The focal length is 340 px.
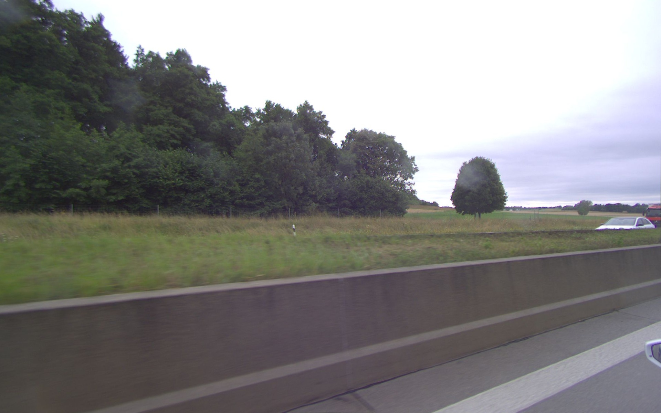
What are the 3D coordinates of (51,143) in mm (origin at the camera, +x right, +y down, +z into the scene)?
(-22591, -5039, 27227)

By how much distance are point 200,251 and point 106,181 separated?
30800mm

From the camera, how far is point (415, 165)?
57.8 meters

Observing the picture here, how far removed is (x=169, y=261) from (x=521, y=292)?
414cm

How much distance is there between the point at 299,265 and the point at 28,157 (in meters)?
32.3

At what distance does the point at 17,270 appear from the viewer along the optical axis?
8.56 feet

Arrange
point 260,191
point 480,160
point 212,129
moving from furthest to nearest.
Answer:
point 480,160
point 212,129
point 260,191

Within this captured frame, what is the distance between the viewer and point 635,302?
561cm

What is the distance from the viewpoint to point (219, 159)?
35.7 metres

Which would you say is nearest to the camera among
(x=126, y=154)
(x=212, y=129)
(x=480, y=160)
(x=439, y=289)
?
(x=439, y=289)

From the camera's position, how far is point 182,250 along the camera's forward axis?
3906mm

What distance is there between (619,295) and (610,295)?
19 centimetres

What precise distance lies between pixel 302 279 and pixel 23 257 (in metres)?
2.84

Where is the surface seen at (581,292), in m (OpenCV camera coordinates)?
(3.68, 1.18, 5.01)

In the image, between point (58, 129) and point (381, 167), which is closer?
point (58, 129)

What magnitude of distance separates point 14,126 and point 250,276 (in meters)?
37.4

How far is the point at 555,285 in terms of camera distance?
4757 millimetres

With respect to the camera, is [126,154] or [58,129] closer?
[58,129]

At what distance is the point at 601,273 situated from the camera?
5412 mm

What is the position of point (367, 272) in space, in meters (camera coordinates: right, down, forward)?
(0.33, 0.58, 3.26)

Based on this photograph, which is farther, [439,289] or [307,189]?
[307,189]

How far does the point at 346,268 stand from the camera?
10.8 feet

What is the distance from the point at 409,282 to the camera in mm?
3367
